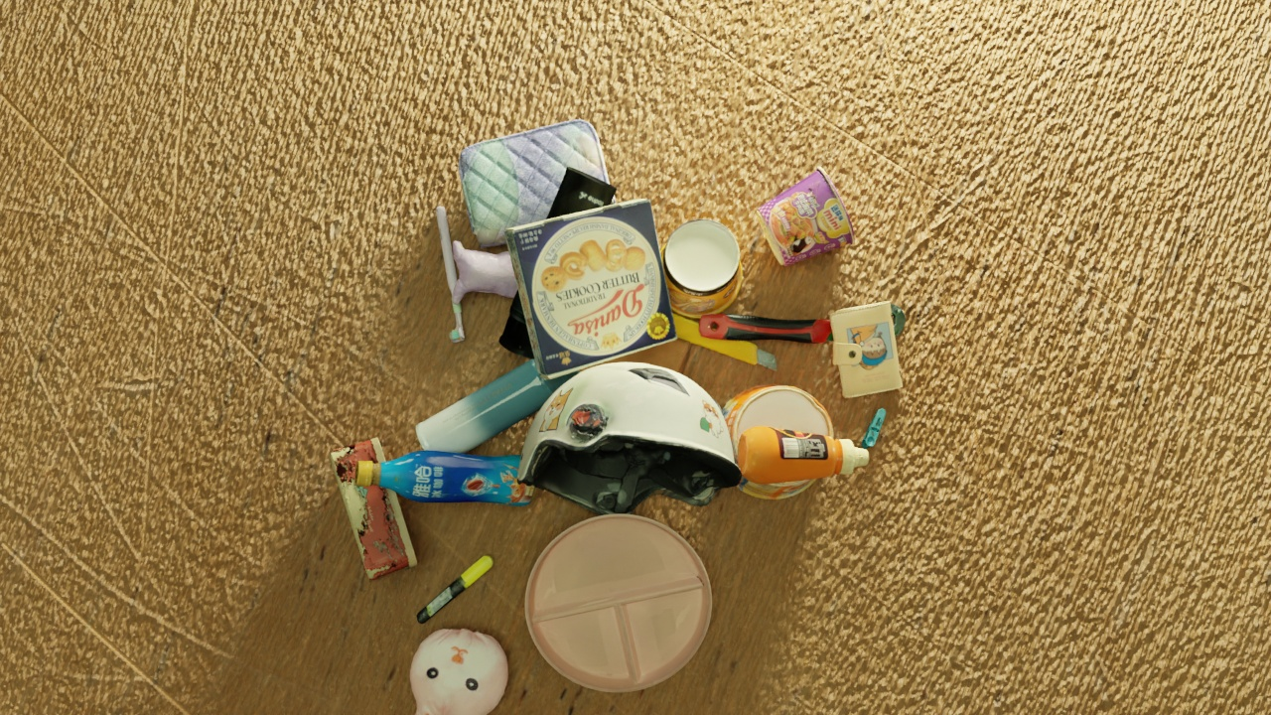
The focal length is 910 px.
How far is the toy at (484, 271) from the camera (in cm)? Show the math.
Edge pixels: (452, 288), (518, 288)
Actual size across the line of sight ~ 8.8 cm
Apparent size = 518 - 452 = 66 px
Depth = focal length * actual size / apparent size = 910 * 8.8 / 66 = 121.3 cm
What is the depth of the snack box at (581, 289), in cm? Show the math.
Edge pixels: (573, 213), (606, 362)
Actual size across the line of sight ~ 18.5 cm
Apparent size = sqrt((606 - 573)**2 + (362 - 213)**2) = 153 px
Depth = focal length * actual size / apparent size = 910 * 18.5 / 153 = 110.0 cm
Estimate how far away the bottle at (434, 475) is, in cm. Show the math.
Edge pixels: (355, 482), (534, 489)
Actual size across the line of sight ~ 22.1 cm
Apparent size = sqrt((534 - 355)**2 + (489 - 482)**2) = 179 px
Depth = focal length * actual size / apparent size = 910 * 22.1 / 179 = 112.4 cm
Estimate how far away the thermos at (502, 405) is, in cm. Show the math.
Edge pixels: (435, 450), (567, 374)
Actual size across the line of sight ~ 19.4 cm
Apparent size = sqrt((567 - 435)**2 + (450 - 374)**2) = 152 px
Depth = focal length * actual size / apparent size = 910 * 19.4 / 152 = 116.1 cm
